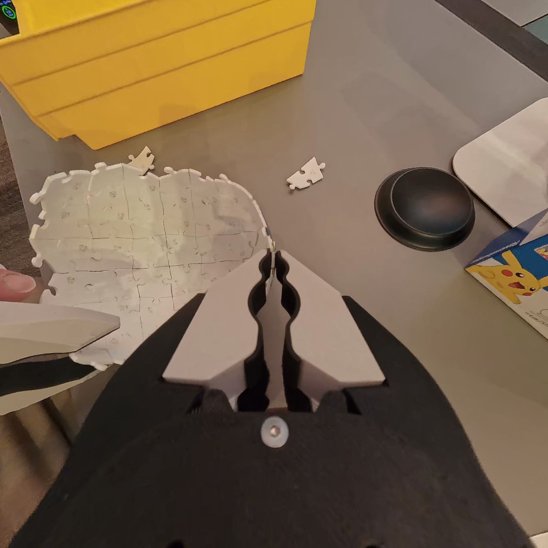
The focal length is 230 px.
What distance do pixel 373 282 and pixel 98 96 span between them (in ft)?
1.008

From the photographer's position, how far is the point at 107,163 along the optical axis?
0.257 metres

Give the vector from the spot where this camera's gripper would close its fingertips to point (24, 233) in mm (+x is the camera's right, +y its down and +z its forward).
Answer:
(-1136, -168, 894)

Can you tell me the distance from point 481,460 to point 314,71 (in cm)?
41.3

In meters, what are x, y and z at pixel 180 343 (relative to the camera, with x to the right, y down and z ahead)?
(-0.030, 0.022, 0.074)

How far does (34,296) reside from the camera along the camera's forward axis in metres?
0.119

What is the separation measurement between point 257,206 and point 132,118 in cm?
21.2

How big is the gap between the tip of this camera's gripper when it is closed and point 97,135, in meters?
0.251

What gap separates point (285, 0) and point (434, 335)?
1.057 feet

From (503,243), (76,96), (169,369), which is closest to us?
(169,369)

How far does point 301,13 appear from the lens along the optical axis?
0.735 feet

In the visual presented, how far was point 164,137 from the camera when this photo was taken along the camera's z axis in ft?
0.866

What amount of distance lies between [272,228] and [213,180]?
7.8cm

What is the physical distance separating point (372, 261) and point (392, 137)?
14.8 cm

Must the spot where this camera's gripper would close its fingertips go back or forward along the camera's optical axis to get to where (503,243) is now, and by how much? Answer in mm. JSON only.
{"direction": "forward", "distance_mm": 29}

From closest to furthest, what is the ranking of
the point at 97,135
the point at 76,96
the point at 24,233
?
the point at 76,96
the point at 97,135
the point at 24,233

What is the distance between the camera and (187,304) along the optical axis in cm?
8.9

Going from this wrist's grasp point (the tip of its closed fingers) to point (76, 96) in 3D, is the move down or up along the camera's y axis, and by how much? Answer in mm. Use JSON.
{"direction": "up", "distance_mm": 146}

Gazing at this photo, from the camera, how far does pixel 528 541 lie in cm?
4.0

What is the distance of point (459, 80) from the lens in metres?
0.269

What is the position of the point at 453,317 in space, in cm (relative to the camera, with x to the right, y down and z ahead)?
(15.0, 3.6, 19.2)

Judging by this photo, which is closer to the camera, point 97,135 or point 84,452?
point 84,452

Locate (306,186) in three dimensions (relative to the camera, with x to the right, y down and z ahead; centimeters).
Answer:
(3.3, -8.9, 23.4)

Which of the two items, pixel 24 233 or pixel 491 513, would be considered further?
pixel 24 233

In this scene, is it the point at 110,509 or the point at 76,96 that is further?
the point at 76,96

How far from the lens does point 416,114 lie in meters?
0.258

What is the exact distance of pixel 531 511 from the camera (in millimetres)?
153
